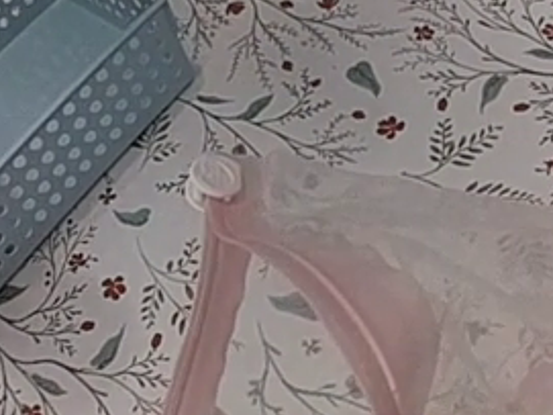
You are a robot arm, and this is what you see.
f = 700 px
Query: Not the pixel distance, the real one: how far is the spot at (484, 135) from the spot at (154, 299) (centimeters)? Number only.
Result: 22.4
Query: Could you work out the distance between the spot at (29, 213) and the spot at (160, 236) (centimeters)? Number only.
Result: 8.6
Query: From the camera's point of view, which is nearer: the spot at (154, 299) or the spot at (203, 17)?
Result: spot at (154, 299)
